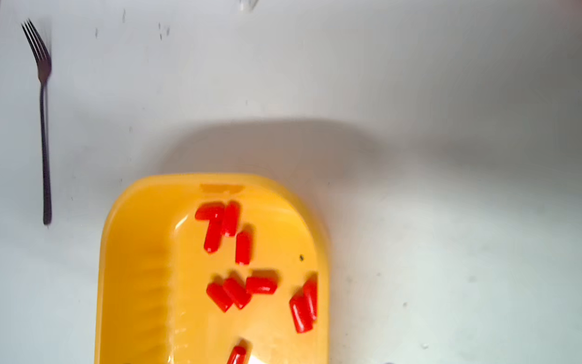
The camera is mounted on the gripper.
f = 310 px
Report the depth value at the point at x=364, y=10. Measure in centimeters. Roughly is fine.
23
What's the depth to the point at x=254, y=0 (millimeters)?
262
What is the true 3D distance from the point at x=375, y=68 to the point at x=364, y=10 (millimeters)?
40
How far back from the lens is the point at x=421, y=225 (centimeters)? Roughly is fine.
21
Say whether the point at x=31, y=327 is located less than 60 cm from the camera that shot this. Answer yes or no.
yes
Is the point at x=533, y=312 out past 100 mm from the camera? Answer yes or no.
yes
